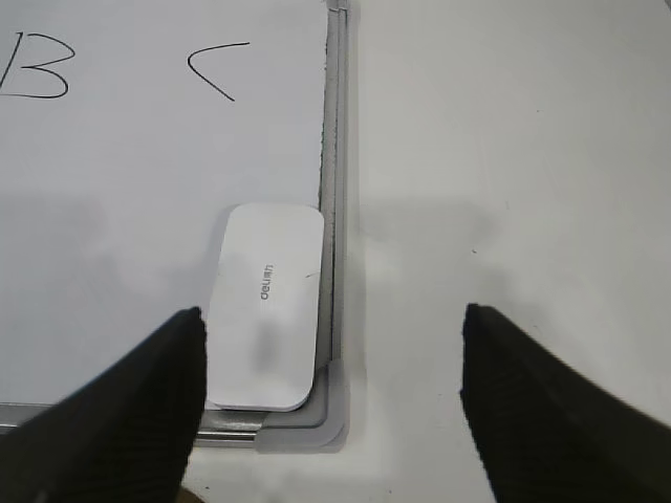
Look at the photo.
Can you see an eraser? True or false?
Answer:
true
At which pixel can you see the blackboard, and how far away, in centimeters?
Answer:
(157,156), 39.9 centimetres
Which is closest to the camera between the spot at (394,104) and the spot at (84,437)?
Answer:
the spot at (84,437)
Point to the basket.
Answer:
not in frame
